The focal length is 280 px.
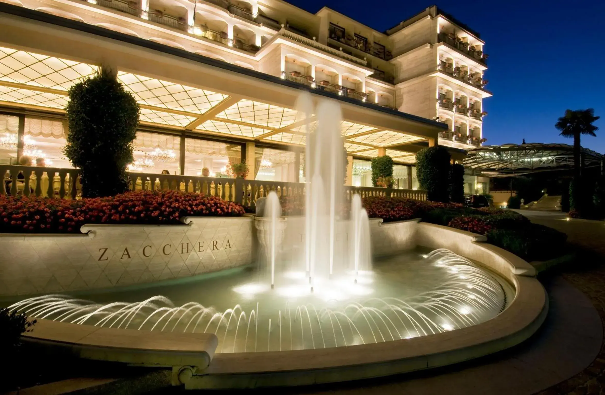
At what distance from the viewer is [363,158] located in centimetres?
2511

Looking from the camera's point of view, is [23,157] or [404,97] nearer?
[23,157]

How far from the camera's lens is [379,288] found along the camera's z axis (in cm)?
601

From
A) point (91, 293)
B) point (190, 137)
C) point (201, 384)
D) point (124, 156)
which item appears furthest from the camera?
point (190, 137)

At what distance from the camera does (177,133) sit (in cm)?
1634

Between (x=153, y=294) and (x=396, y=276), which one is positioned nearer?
(x=153, y=294)

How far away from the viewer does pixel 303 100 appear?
12039 millimetres

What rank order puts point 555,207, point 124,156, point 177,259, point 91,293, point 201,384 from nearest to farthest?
point 201,384
point 91,293
point 177,259
point 124,156
point 555,207

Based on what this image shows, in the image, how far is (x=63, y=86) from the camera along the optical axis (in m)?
9.89

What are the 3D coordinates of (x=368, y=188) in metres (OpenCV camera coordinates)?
(3.06, -0.43, 13.10)

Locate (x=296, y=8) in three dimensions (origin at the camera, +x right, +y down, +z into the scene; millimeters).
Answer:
(-598, -20452, 30281)

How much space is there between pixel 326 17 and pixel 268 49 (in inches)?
390

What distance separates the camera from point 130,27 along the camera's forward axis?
67.6 ft

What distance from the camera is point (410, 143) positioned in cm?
1962

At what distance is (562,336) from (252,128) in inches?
588

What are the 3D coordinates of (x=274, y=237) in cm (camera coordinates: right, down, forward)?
(-72, 105, 730)

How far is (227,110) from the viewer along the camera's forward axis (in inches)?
482

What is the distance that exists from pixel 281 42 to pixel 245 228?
77.0 feet

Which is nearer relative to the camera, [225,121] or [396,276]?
[396,276]

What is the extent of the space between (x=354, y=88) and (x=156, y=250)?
104 ft

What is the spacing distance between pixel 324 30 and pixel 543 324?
34280 millimetres

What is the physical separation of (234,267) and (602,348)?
6457 mm

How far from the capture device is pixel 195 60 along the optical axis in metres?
9.16
